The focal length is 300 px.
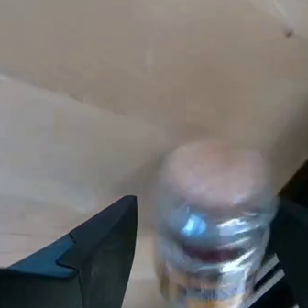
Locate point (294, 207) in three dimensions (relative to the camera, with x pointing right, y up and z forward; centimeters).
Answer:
(4.4, -1.7, 9.0)

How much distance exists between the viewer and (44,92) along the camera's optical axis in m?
0.088

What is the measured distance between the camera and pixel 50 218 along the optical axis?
0.395 ft

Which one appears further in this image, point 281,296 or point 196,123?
point 281,296

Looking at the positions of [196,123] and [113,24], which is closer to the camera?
[113,24]

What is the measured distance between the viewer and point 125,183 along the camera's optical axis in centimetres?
11.5

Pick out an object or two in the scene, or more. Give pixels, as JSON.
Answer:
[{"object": "pale lid", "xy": [215, 176]}]

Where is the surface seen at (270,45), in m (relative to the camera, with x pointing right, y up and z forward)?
(0.036, 0.033, 0.089)

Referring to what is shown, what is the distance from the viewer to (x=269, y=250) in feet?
0.426

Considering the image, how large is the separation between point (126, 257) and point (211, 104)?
0.056 metres

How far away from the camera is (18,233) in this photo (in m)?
0.123

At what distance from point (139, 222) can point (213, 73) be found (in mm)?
71

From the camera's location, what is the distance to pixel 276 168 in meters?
0.124

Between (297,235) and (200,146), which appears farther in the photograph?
(200,146)

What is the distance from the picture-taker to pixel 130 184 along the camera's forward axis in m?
0.116

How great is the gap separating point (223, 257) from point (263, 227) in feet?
0.056

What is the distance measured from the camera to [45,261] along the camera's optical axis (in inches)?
2.48
